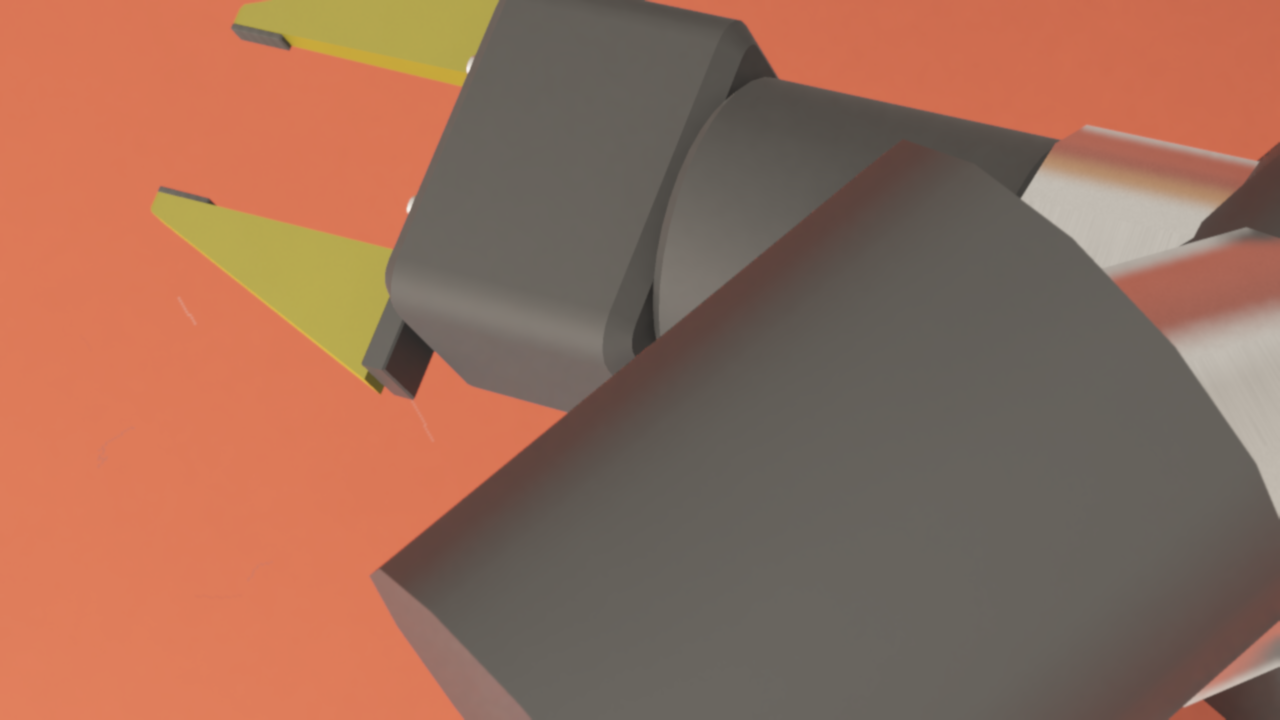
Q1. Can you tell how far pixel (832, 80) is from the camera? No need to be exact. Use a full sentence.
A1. From the viewpoint of this photo, pixel (832, 80) is 0.90 meters away.

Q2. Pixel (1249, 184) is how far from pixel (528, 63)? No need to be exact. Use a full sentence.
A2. The 3D distance between pixel (528, 63) and pixel (1249, 184) comes to 0.16 meters.

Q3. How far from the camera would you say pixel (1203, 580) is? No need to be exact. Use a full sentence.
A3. The z-distance from the camera to pixel (1203, 580) is 0.48 meters.

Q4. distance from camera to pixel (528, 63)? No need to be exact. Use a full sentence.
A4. In this image, the depth of pixel (528, 63) is roughly 0.66 meters.

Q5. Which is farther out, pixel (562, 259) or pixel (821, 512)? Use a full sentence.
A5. Checking pixel (562, 259) against pixel (821, 512), the farther from the camera turns out to be pixel (562, 259).

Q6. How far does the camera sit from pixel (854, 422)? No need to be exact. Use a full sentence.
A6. From where the picture was taken, pixel (854, 422) is about 0.47 meters away.

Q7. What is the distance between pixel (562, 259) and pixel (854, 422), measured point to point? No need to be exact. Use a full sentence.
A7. A string stretched from pixel (562, 259) to pixel (854, 422) would measure 0.18 meters.

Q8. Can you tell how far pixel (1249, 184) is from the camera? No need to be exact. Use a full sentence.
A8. From the lens, pixel (1249, 184) is about 0.59 meters away.

